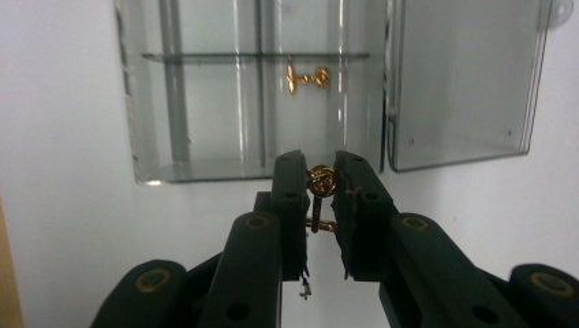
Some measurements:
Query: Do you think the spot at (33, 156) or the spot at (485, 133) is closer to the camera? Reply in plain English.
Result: The spot at (33, 156) is in front.
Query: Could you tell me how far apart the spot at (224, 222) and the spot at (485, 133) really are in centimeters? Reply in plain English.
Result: The distance is about 18.7 cm.
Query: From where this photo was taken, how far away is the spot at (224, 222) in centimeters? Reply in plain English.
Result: 19.5 cm or so.
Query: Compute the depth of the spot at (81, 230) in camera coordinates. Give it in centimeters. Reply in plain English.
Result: Somewhere near 18.7 cm.
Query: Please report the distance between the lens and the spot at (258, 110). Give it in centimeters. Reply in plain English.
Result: Estimated at 18.3 cm.
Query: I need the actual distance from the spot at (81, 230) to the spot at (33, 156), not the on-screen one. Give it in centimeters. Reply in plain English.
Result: It comes to 5.2 cm.
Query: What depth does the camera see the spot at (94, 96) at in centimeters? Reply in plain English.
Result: I'd estimate 17.1 cm.
